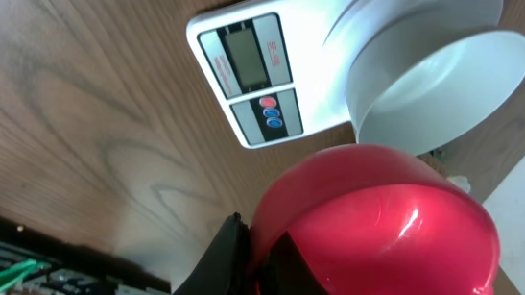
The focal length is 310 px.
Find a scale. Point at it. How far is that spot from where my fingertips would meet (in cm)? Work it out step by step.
Where the fingertips would meet: at (250, 232), depth ≈ 9.5 cm
Scale: at (369, 46), depth ≈ 20.8 cm
Forward = object depth − fingertip depth = 20.8 − 9.5 = 11.3 cm
Right of the fingertips ≈ 7.8 cm
Down from the fingertips ≈ -8.4 cm
Total distance = √(forward² + right² + down²) = √(11.3² + 7.8² + (-8.4)²) = 16.1 cm
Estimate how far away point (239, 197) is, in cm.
41.8
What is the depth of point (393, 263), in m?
0.110
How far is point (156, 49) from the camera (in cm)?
21.9
